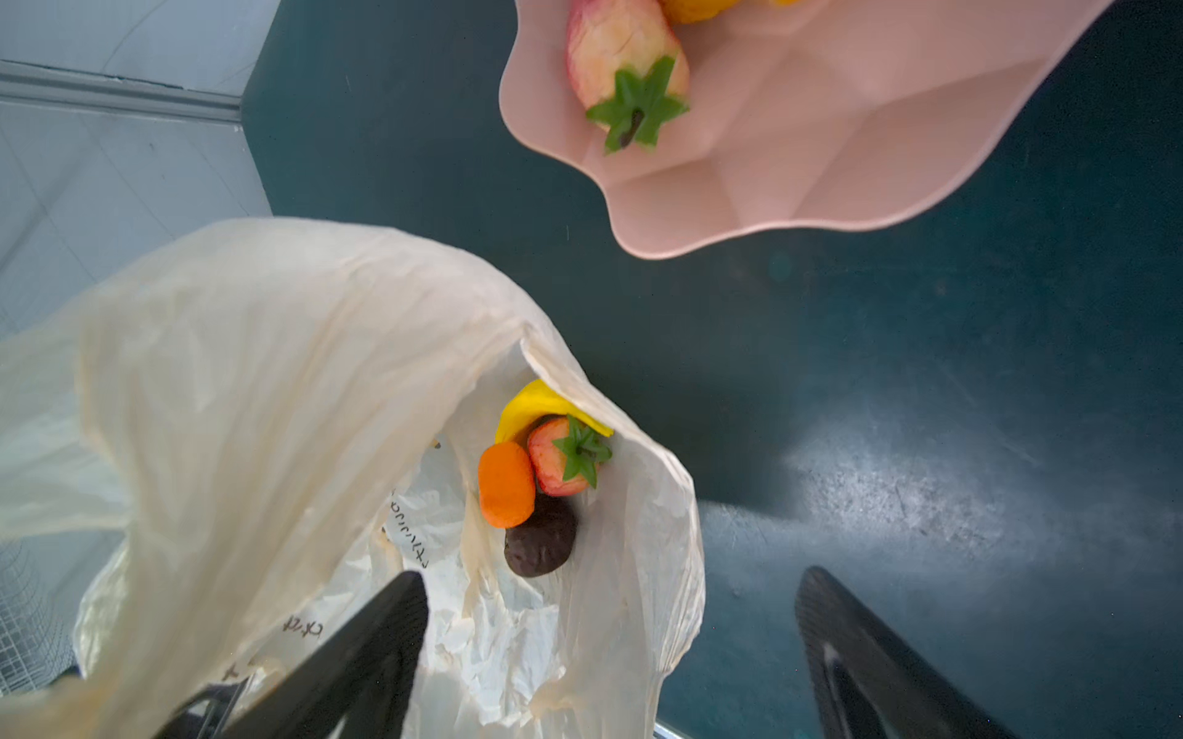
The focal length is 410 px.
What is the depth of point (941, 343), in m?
0.18
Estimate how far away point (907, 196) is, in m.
0.12
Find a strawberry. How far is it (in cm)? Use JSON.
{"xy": [626, 60], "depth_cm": 15.7}
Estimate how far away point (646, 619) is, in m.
0.22
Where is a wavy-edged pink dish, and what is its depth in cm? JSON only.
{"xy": [856, 103], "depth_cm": 15.8}
